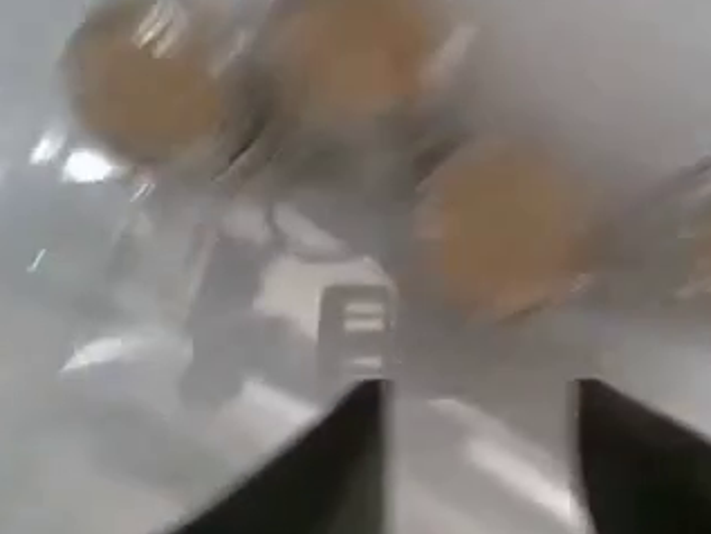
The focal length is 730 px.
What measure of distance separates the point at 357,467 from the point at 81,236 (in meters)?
0.160

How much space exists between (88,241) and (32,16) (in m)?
0.065

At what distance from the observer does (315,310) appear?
0.204m

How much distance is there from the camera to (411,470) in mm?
201

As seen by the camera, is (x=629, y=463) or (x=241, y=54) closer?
(x=629, y=463)

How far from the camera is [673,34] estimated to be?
0.186m

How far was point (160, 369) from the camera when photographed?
0.212 m

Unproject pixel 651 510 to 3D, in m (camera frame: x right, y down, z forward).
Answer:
(0.032, 0.026, 0.075)

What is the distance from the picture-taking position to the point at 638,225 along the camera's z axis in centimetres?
18.9

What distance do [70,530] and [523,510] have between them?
13.2 centimetres

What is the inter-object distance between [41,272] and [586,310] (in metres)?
0.154

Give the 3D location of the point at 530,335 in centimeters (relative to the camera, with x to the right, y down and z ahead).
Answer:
(4.8, 1.9, 19.5)

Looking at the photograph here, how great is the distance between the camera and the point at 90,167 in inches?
8.39

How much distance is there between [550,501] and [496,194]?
0.337 ft

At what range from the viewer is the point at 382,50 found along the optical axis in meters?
0.133

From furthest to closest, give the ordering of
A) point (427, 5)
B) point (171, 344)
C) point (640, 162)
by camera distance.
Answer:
point (171, 344)
point (640, 162)
point (427, 5)

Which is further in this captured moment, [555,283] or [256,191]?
[256,191]

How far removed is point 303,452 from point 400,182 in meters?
0.127

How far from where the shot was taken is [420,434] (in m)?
0.200

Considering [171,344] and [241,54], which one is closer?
[241,54]

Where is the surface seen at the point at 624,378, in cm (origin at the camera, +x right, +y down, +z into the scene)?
(7.3, 3.0, 19.1)

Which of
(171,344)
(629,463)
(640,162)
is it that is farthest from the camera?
(171,344)

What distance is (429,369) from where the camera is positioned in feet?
0.654
